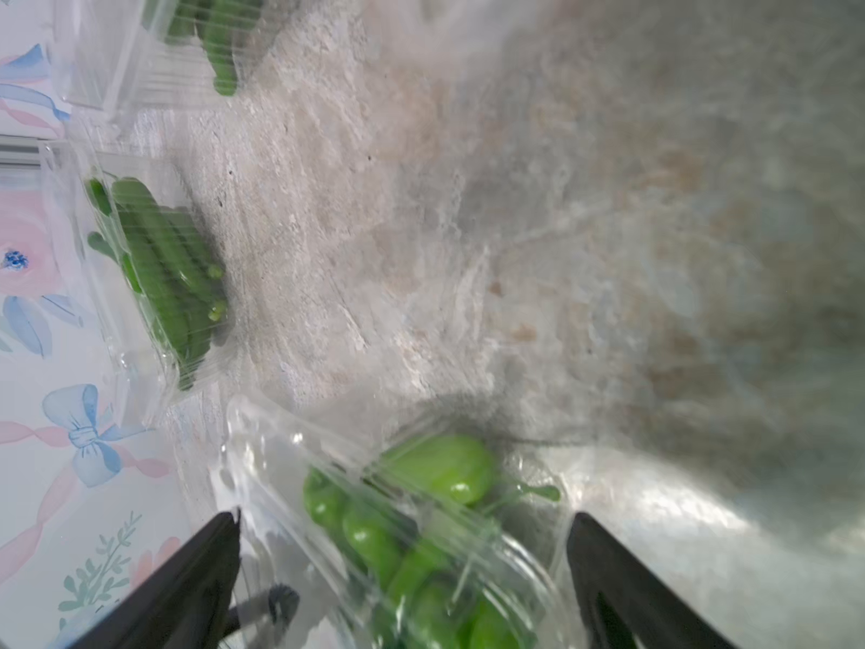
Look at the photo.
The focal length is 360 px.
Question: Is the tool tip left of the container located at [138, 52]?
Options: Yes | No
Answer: No

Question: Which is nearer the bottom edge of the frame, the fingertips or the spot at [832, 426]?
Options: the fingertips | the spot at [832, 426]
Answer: the fingertips

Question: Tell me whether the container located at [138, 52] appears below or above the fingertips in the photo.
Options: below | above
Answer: above

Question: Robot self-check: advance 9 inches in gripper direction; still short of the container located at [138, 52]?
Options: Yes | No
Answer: No

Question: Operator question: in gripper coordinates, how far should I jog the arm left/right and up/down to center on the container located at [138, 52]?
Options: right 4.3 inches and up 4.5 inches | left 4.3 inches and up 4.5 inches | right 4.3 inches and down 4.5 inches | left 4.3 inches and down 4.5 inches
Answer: left 4.3 inches and up 4.5 inches

